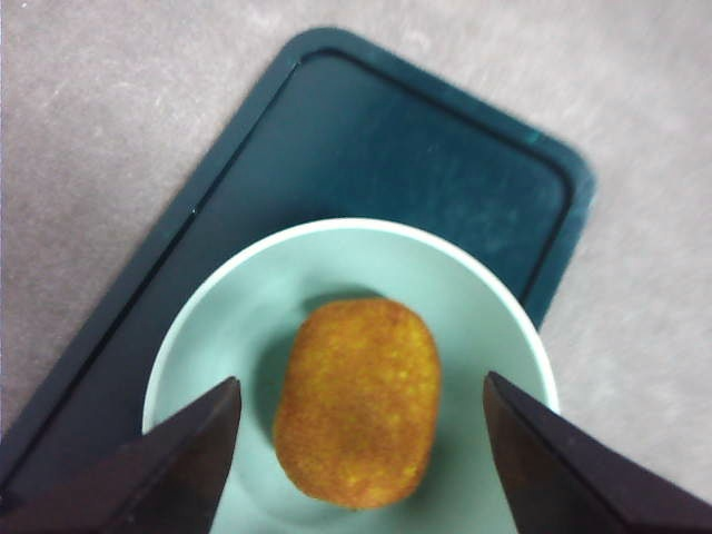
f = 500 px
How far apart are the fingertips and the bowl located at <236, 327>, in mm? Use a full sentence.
The separation between the fingertips and the bowl located at <236, 327> measures 78 mm.

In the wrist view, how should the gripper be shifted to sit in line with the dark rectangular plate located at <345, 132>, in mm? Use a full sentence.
You point straight at the dark rectangular plate located at <345, 132> after moving 10 mm to the left and 47 mm up.

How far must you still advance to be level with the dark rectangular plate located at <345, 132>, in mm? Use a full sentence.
Projected onto the approach axis, the distance from the fingertips to the dark rectangular plate located at <345, 132> comes to 142 mm.

